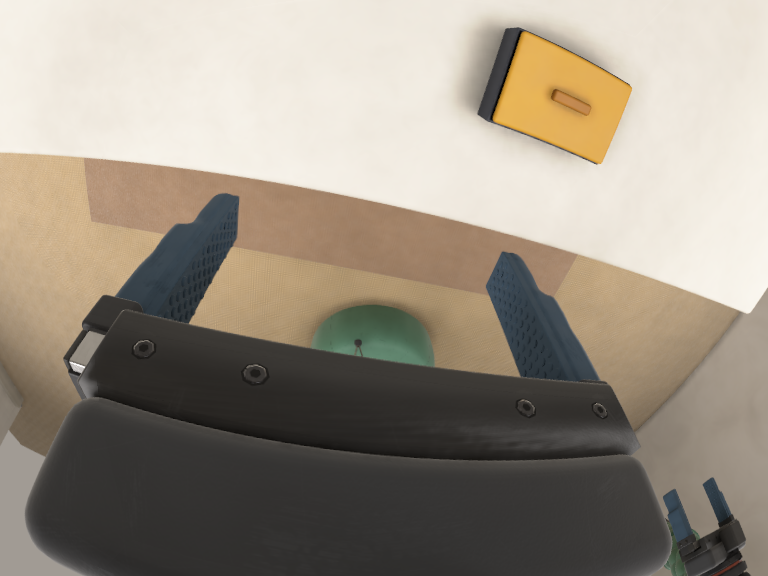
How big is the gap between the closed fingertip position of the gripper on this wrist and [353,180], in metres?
0.26

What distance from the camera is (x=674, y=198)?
0.40 m

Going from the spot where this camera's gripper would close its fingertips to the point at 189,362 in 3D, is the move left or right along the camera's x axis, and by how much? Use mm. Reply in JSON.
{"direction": "left", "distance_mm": 27}

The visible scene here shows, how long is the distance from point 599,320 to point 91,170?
2321 mm

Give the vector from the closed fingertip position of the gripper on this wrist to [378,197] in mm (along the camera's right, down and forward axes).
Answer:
(-1, -83, 257)

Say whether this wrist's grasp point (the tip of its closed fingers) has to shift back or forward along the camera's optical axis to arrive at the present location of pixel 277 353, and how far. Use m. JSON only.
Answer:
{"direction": "back", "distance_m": 0.089}

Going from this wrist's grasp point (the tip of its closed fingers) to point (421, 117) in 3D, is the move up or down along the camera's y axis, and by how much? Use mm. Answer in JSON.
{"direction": "up", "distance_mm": 157}

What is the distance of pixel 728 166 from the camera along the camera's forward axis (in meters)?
0.37

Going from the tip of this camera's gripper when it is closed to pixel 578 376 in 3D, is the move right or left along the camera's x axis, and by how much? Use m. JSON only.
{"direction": "right", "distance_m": 0.063}

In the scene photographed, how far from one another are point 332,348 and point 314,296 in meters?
0.23

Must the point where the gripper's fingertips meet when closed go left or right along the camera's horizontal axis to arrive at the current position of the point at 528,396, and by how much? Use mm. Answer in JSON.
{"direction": "right", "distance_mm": 34}

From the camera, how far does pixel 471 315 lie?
1.55 m

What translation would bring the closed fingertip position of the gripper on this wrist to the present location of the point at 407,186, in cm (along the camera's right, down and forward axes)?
(3.1, -9.4, 25.0)

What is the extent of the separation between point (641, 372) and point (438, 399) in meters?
2.48

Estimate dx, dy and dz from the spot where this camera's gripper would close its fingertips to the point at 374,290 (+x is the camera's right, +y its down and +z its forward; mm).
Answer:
(-32, 28, 1307)

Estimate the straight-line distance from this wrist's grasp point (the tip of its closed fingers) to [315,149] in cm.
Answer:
26.4

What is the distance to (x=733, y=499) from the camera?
130.7 cm

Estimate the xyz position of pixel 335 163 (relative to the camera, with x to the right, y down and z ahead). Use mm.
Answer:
(-52, -134, 383)

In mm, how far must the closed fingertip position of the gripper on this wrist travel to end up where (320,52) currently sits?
271

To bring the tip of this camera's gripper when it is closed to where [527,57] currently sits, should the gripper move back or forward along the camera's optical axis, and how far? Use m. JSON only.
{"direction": "forward", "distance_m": 0.122}
